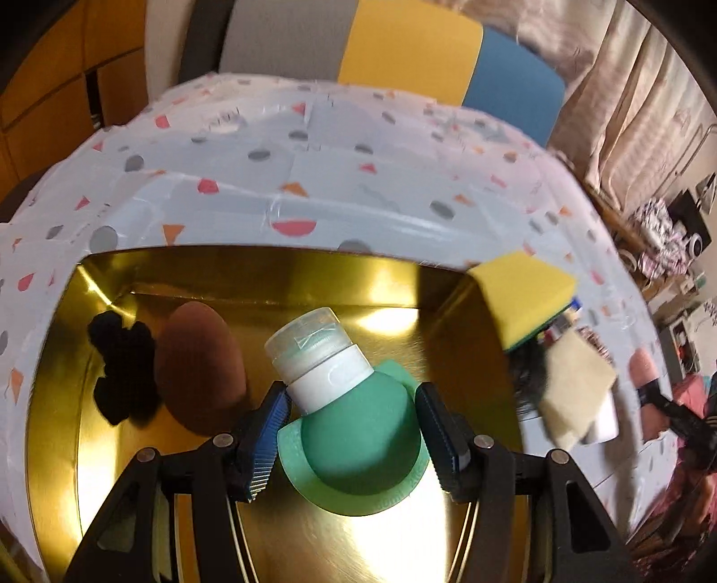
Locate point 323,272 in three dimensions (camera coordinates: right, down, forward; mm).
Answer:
(-17, -25, 164)

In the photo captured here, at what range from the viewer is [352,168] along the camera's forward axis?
29.8cm

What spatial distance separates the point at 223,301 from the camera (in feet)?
0.579

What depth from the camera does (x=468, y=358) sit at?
169 mm

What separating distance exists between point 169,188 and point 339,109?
1.023 feet

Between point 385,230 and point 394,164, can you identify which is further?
point 394,164

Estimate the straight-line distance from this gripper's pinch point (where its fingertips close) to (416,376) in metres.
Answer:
0.067

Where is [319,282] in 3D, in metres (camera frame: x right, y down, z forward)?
(-0.021, -0.020, 0.171)

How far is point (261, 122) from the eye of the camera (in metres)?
0.332

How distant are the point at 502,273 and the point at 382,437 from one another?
0.153 meters

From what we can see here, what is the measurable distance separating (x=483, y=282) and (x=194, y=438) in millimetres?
208

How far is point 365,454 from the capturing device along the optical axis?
0.097 meters

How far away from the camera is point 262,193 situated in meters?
0.237

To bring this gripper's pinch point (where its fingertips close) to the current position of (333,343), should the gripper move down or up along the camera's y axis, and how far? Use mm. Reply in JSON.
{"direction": "up", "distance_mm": 23}

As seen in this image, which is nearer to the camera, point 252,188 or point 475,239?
point 252,188

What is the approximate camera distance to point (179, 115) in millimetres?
289

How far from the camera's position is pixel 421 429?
9.7 cm

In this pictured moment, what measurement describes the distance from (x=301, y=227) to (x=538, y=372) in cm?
22.6

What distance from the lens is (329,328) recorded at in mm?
111

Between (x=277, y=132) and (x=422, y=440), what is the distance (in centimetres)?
40.3

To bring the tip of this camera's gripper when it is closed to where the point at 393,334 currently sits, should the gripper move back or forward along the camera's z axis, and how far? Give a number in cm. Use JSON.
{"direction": "forward", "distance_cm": 6.2}

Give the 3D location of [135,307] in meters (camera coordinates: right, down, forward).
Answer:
(-0.160, -0.005, 0.158)

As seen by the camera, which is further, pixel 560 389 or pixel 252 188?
pixel 252 188

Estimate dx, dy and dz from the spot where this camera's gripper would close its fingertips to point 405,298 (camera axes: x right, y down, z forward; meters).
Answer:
(0.037, -0.045, 0.059)

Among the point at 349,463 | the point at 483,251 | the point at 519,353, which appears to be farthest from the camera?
the point at 483,251

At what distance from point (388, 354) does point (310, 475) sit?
10.3 cm

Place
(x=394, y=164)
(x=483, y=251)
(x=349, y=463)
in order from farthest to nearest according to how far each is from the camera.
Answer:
1. (x=394, y=164)
2. (x=483, y=251)
3. (x=349, y=463)
